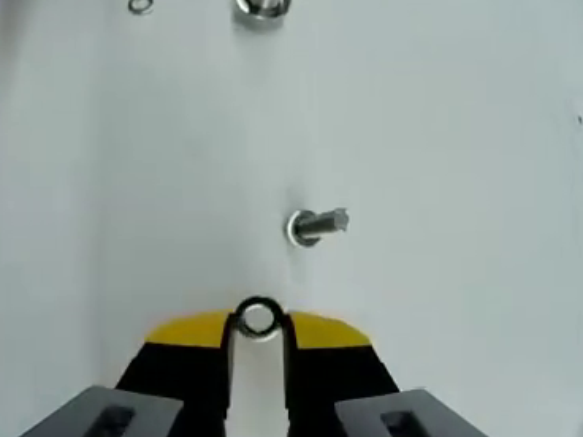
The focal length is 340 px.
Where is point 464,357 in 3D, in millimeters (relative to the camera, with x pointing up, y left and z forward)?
(-106, -130, 212)

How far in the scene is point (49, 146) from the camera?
6.18 inches

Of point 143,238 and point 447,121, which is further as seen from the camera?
point 447,121

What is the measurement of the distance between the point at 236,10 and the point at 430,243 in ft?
0.66

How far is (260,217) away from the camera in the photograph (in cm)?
18.4

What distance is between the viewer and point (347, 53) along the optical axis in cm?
20.6

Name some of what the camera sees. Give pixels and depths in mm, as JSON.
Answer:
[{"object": "thin small bolt", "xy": [314, 227], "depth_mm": 163}, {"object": "small washer", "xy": [141, 2], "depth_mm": 175}]

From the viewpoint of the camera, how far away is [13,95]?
0.15 meters

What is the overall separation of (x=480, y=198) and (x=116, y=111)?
254 mm

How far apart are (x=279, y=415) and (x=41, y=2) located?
0.33 meters

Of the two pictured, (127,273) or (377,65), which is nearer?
(127,273)

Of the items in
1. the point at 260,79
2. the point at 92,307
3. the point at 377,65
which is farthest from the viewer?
the point at 377,65

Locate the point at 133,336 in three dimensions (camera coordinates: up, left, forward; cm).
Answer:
(-6.8, 8.3, 16.3)

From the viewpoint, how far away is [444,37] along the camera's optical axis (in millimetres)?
232

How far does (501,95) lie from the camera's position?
24.2cm

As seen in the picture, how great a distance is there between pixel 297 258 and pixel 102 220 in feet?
0.36

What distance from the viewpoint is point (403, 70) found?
0.708ft

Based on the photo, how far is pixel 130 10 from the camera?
173mm
